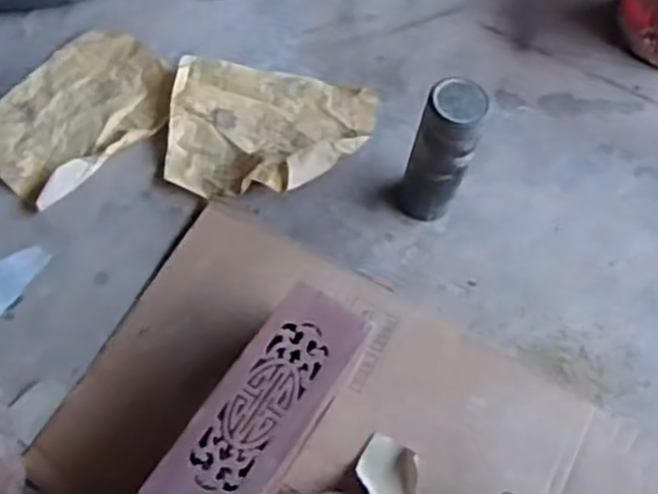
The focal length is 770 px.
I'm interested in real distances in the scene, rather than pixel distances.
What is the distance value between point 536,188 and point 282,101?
357 millimetres

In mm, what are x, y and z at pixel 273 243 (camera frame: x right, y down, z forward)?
(-67, -4, 940)

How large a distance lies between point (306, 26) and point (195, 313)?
1.541ft

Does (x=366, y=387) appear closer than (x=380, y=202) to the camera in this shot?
Yes

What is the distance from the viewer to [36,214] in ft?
3.11

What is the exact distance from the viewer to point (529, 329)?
927 millimetres

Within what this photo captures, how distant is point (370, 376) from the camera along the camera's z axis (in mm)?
877

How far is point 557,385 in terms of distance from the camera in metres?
0.90

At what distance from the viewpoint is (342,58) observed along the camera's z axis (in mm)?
1084

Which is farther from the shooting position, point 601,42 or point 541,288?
point 601,42

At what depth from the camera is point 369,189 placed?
99.0 centimetres

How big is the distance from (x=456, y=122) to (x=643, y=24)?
43.1 cm

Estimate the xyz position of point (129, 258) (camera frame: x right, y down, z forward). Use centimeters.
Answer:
(-24.3, 1.3, 93.9)

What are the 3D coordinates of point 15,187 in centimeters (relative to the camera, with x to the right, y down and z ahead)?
(-39.3, -7.5, 96.0)

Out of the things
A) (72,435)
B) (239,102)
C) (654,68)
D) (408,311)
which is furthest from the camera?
(654,68)

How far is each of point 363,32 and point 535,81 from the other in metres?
0.26

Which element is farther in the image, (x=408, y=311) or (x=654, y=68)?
(x=654, y=68)

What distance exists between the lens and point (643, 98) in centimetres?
110.5

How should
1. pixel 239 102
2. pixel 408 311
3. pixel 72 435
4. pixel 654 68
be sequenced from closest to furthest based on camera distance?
pixel 72 435, pixel 408 311, pixel 239 102, pixel 654 68

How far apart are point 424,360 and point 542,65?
0.49 m

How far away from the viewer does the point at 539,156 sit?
1.05m

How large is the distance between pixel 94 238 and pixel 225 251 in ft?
0.54

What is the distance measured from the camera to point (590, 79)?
1113 millimetres
